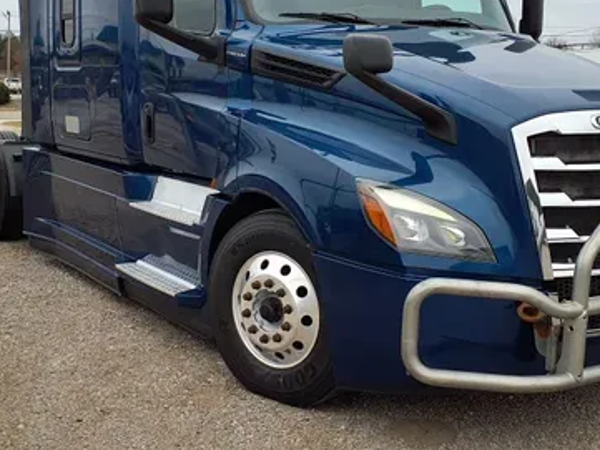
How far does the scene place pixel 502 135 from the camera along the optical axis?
3.60 metres

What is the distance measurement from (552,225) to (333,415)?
1.33 metres

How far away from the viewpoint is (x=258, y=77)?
14.5 ft

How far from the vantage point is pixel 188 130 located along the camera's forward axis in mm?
4929

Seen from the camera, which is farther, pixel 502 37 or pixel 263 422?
pixel 502 37

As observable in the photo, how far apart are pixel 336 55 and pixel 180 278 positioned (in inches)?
64.0

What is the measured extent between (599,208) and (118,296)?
137 inches

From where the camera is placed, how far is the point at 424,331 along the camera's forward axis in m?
3.58

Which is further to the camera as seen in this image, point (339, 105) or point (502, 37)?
point (502, 37)

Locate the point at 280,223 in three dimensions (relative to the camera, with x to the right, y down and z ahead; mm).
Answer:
(-93, -9, 4162)

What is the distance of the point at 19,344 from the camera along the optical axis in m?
5.14

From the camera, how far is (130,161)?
5.62m

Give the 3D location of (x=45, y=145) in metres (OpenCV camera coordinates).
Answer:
(-2.02, -0.63, 7.06)

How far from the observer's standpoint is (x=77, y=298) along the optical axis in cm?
622

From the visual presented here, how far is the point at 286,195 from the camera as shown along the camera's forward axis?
403cm

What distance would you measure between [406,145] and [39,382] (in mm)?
2217

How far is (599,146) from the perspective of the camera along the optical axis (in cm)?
378

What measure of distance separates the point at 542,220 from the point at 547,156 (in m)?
0.26

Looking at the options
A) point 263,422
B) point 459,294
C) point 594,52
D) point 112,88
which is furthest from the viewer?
point 594,52

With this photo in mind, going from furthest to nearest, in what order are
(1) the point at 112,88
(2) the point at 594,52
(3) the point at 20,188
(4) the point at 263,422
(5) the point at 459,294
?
(2) the point at 594,52, (3) the point at 20,188, (1) the point at 112,88, (4) the point at 263,422, (5) the point at 459,294

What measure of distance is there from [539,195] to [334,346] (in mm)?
1073

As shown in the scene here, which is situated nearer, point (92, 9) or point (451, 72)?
point (451, 72)

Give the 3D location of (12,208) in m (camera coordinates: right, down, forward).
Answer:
(-2.53, -0.15, 7.86)
